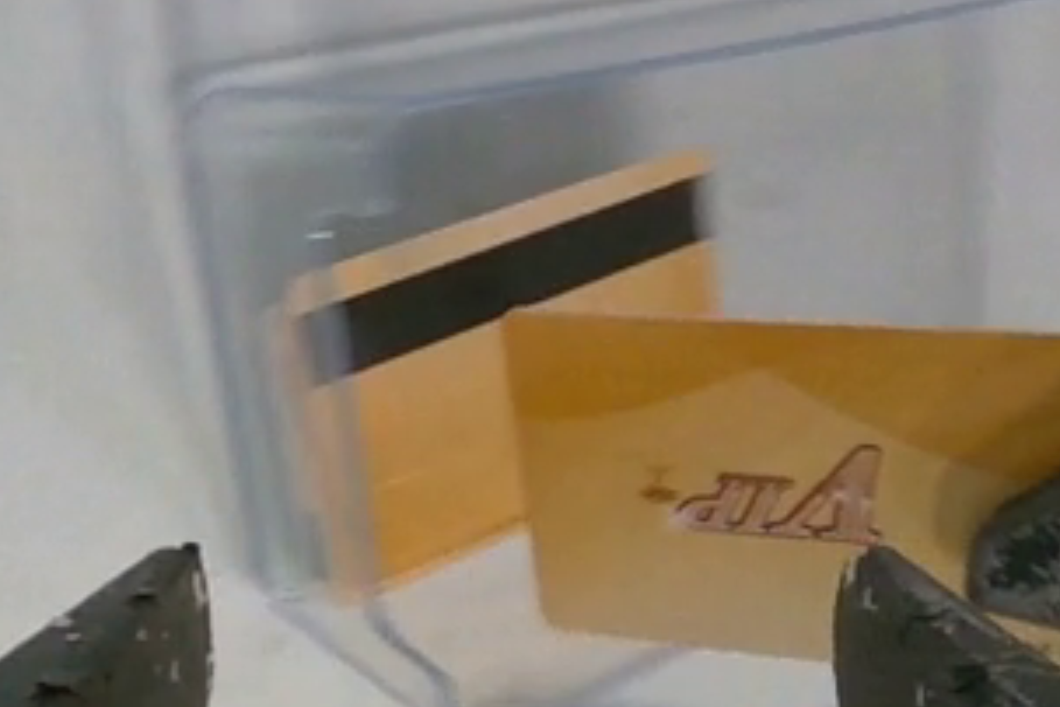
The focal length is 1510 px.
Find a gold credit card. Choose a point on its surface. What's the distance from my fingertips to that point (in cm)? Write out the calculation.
Where the fingertips would meet: pixel (523, 591), depth ≈ 14.9 cm
Gold credit card: pixel (739, 446), depth ≈ 19.9 cm
Ahead = object depth − fingertip depth = 19.9 − 14.9 = 5.0 cm
Right of the fingertips ≈ 2.8 cm
Down from the fingertips ≈ -1.3 cm
Distance = √(ahead² + right² + down²) = √(5.0² + 2.8² + (-1.3)²) = 5.9 cm
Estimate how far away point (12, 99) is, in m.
0.222
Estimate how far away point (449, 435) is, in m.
0.261
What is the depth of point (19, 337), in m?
0.230
